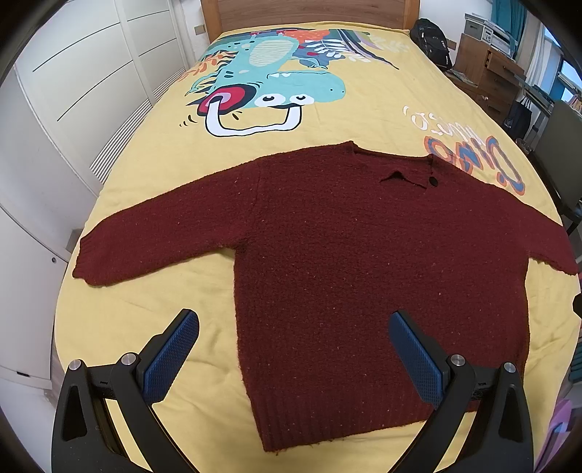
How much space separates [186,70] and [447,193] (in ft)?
6.71

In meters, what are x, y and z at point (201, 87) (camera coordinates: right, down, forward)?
(-0.348, -0.600, 0.642)

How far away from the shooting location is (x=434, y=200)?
0.34 m

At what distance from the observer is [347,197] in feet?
1.13

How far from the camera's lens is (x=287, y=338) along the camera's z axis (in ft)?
0.86

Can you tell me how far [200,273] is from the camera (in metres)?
0.31

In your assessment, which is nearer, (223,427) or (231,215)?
(223,427)

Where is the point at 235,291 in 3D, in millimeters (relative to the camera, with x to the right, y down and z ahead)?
(-77, 60, 287)

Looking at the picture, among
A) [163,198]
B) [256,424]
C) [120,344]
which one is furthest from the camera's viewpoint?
[163,198]

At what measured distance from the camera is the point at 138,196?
0.40 m

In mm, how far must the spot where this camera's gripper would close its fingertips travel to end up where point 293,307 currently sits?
153

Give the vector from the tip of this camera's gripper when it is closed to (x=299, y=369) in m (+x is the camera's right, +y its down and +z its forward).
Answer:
(0.008, 0.115, 0.114)

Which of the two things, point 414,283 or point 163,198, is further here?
point 163,198

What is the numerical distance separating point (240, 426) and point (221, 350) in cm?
10.8

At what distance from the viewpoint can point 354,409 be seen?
0.21m

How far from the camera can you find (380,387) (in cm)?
22.5

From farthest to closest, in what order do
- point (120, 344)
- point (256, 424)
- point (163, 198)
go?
1. point (163, 198)
2. point (120, 344)
3. point (256, 424)

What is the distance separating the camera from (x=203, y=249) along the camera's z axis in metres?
0.32

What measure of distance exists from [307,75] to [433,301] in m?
0.77

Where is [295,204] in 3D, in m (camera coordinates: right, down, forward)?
(0.003, -0.064, 0.342)

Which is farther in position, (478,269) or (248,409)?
(478,269)

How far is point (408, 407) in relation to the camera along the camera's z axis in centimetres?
20.5

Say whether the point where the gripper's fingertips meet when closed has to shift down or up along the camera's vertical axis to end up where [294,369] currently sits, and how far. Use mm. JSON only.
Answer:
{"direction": "down", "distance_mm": 115}

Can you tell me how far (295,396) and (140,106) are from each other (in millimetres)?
1477

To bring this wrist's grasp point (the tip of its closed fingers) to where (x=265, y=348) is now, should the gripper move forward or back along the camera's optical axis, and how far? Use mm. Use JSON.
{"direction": "forward", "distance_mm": 127}

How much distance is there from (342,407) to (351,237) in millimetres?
232

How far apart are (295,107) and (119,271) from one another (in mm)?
542
